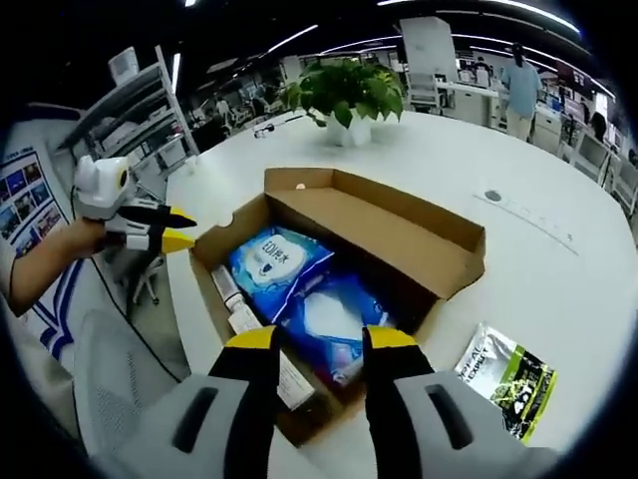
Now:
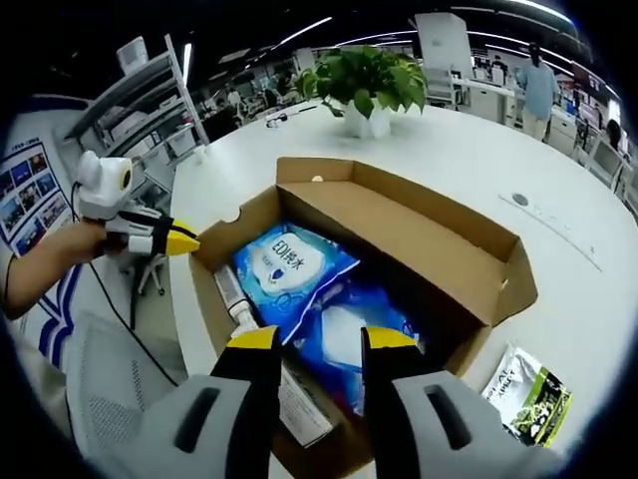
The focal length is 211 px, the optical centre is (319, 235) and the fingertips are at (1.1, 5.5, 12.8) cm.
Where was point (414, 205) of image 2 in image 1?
[388, 206]
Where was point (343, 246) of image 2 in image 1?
[321, 242]
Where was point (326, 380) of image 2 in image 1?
[309, 353]
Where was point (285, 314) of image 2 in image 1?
[273, 299]
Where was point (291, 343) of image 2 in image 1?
[279, 323]
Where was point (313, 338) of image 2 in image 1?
[296, 317]
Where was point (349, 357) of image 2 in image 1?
[327, 331]
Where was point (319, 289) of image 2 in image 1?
[300, 276]
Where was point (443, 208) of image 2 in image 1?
[414, 207]
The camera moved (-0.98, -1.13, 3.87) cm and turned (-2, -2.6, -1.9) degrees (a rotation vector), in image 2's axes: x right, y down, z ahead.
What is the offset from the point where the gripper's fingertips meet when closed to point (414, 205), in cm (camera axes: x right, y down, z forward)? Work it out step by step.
In image 1: (388, 206)
Lens distortion: too large to triangulate
Depth by eye ≈ 28.1 cm
Right of the camera ≈ 13.6 cm
Down from the camera ≈ -4.5 cm
From the fingertips = (right, down, depth) − fingertips = (13.6, -4.5, 28.1) − (1.1, 5.5, 12.8) = (12.5, -10.0, 15.3) cm
Is that point where the fingertips would close? no
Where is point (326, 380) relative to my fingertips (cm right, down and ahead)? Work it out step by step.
In image 1: (309, 353)
Lens distortion: too large to triangulate
Depth by eye ≈ 13.5 cm
Right of the camera ≈ 0.5 cm
Down from the camera ≈ 11.2 cm
From the fingertips = (right, down, depth) − fingertips = (0.5, 11.2, 13.5) − (1.1, 5.5, 12.8) = (-0.6, 5.7, 0.7) cm
Is that point where the fingertips would close? no
